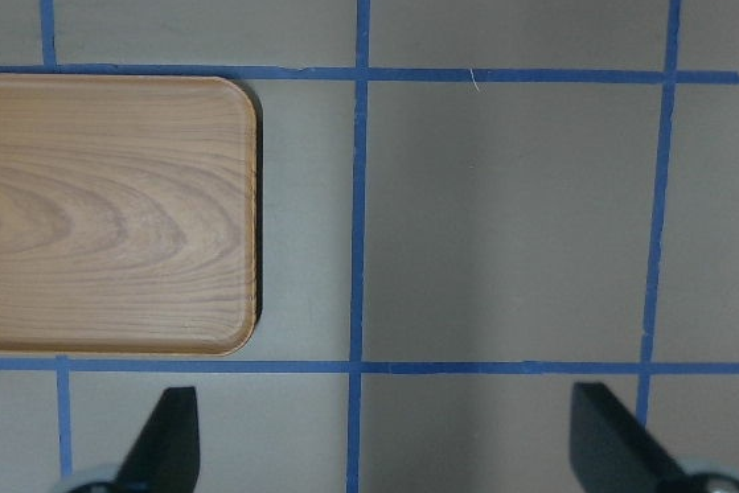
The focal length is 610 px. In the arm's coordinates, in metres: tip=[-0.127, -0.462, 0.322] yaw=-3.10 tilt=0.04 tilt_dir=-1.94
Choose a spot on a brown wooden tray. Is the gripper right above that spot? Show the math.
Brown wooden tray: pixel (81, 205)
Spot straight below the gripper: (345, 220)
Gap right in the picture ≈ -0.211 m
Gap up in the picture ≈ 0.016 m
Picture right, in the arm's axes = (cos(yaw), sin(yaw)) = (cos(-3.10), sin(-3.10)) = (-0.999, -0.042)
Picture up, in the arm's axes = (-sin(yaw), cos(yaw)) = (0.042, -0.999)
Move = gap right × picture right + gap up × picture up = -0.211 × (-0.999, -0.042) + 0.016 × (0.042, -0.999) = (0.211, -0.007) m
Goal = tip + move = (-0.127, -0.462) + (0.211, -0.007) = (0.084, -0.469) m
Length of the move = √(0.211² + (-0.007)²) = 0.211 m
Lined up (within 0.02 m)? 0.211 ≥ 0.02, so no
